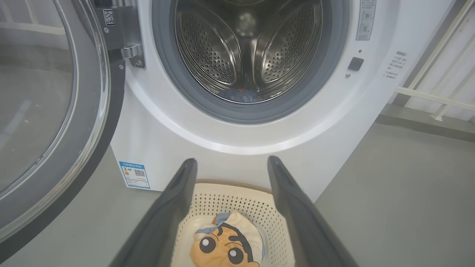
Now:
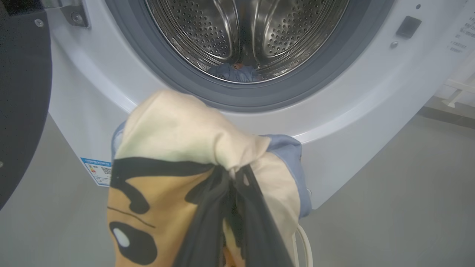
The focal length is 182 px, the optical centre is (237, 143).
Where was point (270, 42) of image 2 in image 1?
[267, 71]
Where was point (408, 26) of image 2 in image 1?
[355, 63]
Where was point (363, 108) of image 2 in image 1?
[334, 118]
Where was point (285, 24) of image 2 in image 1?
[279, 57]
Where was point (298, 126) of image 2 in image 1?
[288, 133]
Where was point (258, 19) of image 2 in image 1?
[257, 54]
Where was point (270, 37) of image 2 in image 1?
[266, 67]
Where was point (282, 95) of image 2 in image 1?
[275, 111]
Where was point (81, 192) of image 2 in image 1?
[112, 193]
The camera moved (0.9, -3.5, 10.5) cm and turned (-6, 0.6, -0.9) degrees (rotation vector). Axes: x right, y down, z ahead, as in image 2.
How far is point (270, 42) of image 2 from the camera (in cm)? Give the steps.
In image 1: (267, 71)
Lens distortion: small
Corrected for the turn = (267, 71) rotated by (6, -0.6, 0.9) degrees = (268, 49)
Parallax in y = 49 - 42 = 7 px, too small to triangulate
Depth by eye ≈ 55.4 cm
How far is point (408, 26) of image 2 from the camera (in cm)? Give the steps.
In image 1: (355, 63)
Lens distortion: too large to triangulate
Depth by eye ≈ 20.6 cm
